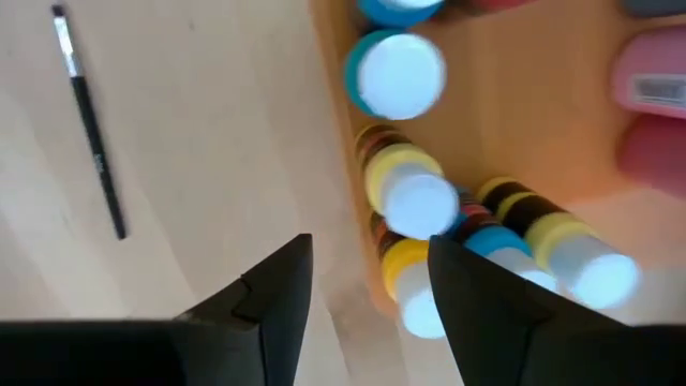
### What lateral and vertical jog brings the TCP onto the line toward the white cap @ (401, 70)? Use centimetres.
Adjust 0.9 centimeters to the right and 5.3 centimeters up.

### The white cap @ (401, 70): still ahead of the fingertips after they advance 4.3 centimeters in the direction they face? Reply YES or NO.
NO

